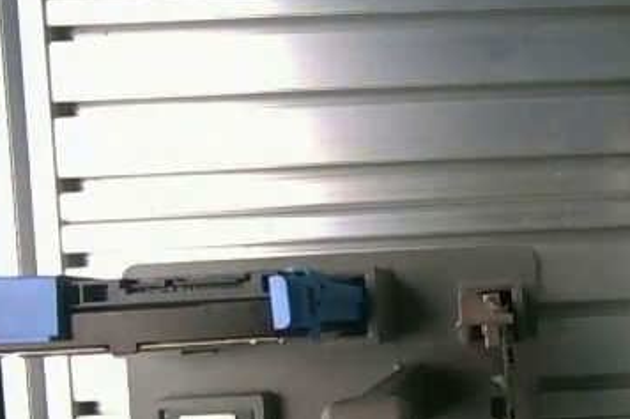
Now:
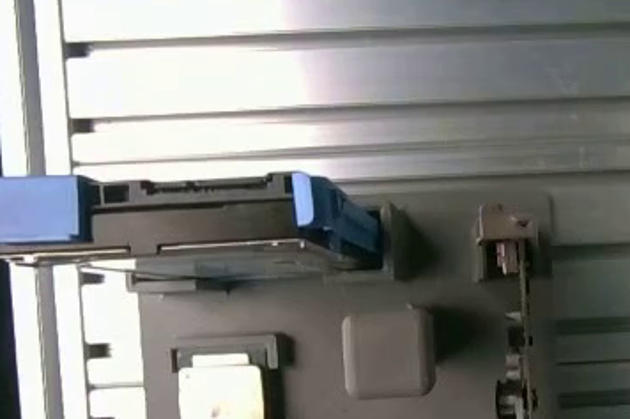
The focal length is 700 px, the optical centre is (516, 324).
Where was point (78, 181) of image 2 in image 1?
[58, 281]
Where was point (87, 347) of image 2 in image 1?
[76, 404]
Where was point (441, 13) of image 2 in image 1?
[427, 71]
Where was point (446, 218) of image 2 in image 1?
[433, 279]
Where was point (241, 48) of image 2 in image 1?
[228, 107]
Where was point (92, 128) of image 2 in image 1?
[81, 186]
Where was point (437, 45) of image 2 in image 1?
[424, 103]
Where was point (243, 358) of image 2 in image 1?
[230, 418]
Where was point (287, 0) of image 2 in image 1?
[274, 59]
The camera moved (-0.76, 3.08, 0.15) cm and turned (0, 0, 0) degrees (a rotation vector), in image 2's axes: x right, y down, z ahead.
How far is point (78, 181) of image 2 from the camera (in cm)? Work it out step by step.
Same point in image 1: (58, 281)
Lens distortion: too large to triangulate
Estimated depth ≈ 21.2 cm
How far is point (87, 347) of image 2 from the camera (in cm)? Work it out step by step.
Same point in image 1: (76, 404)
Lens distortion: too large to triangulate
Estimated depth ≈ 37.0 cm
